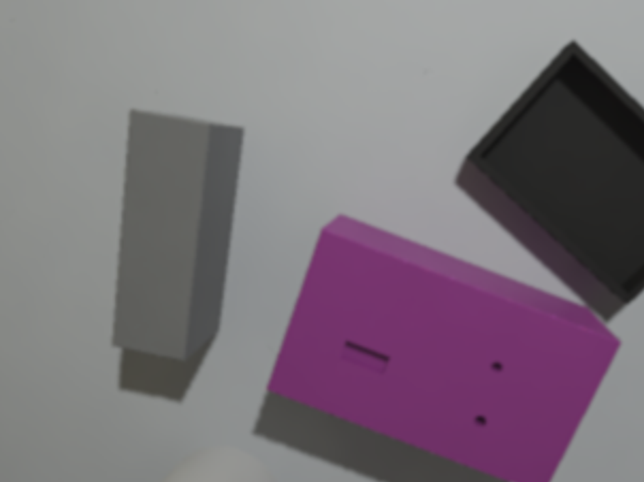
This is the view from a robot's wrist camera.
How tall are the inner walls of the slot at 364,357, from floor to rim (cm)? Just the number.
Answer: 0.5
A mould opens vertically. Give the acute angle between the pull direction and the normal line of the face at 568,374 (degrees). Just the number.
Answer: 0
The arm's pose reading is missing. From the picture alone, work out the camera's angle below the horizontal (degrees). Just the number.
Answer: 77
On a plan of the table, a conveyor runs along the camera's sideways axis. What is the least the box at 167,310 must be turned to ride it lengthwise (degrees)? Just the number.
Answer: 80
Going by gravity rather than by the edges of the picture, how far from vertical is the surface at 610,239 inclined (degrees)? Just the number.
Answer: 90
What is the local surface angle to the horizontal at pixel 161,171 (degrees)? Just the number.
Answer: 0
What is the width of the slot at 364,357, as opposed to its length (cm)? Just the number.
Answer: 1.0
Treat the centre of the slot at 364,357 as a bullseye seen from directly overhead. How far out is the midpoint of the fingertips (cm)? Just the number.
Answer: 3.3
